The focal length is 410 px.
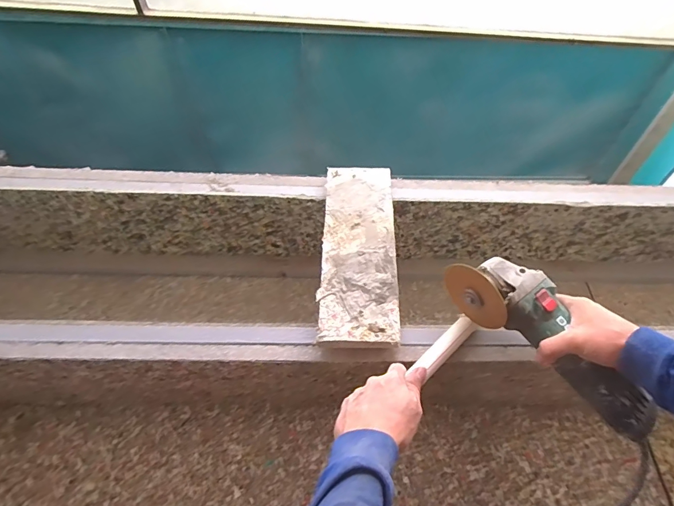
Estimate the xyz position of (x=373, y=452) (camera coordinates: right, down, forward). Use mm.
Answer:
(35, 186, 375)

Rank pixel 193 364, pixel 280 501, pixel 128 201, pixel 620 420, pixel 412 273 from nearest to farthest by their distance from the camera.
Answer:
1. pixel 620 420
2. pixel 193 364
3. pixel 280 501
4. pixel 128 201
5. pixel 412 273

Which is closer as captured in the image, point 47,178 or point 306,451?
point 306,451

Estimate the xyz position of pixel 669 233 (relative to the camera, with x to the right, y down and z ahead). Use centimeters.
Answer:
(66.2, -3.8, 75.9)

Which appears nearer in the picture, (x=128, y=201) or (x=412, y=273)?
(x=128, y=201)

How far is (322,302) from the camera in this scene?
0.56 m

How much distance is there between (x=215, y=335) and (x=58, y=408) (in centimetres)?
34.6

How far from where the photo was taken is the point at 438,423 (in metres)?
0.68

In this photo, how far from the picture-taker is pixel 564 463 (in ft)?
2.09

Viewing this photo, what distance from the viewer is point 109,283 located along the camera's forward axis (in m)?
0.85

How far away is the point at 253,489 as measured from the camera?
2.066 ft

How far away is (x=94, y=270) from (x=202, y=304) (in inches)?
9.15

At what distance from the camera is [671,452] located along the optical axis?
2.109ft

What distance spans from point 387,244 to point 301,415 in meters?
0.33

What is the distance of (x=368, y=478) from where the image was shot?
1.169ft

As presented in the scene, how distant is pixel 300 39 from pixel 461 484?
2.53 meters

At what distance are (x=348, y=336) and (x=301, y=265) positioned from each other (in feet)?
1.16

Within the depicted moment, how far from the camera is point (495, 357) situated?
21.33 inches

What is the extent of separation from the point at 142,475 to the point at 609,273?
94.4 cm

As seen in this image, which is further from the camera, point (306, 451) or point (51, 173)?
point (51, 173)

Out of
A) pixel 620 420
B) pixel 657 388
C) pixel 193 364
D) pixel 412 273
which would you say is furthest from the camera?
pixel 412 273

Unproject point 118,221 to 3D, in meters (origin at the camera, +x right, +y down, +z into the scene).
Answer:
(-0.402, -0.058, 0.784)

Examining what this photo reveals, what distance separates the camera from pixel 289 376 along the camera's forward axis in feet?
1.97
